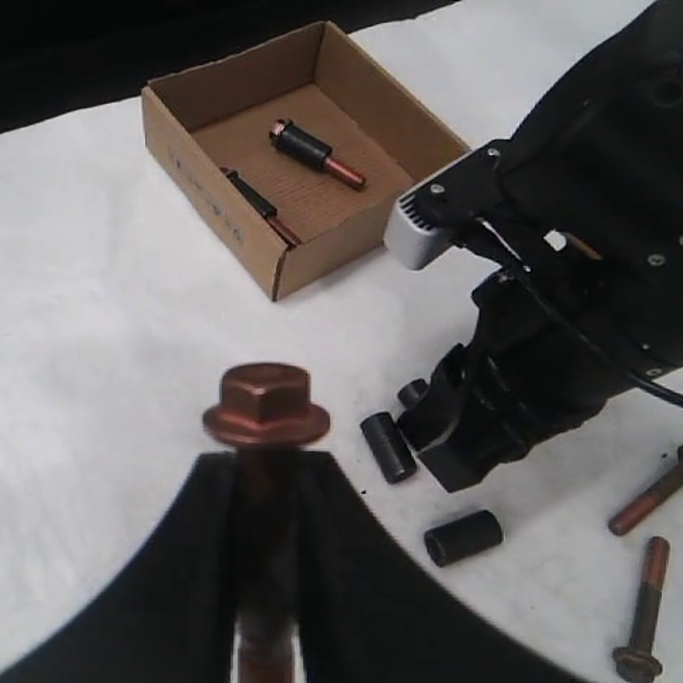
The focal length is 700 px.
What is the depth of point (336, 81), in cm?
48.5
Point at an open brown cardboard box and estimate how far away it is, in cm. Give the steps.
Position in the image: (229, 157)
Edge pixels: (201, 218), (380, 66)
Span in the image = √((380 - 201)² + (218 - 66)²) = 235 px
Real span ≈ 15.1 cm
Distance = focal length × real span / span in the image = 700 × 15.1 / 235 = 45.0 cm
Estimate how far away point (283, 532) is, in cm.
10.5
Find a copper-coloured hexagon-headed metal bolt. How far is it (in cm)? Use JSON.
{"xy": [265, 406], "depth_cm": 10.3}
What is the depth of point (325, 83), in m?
0.50
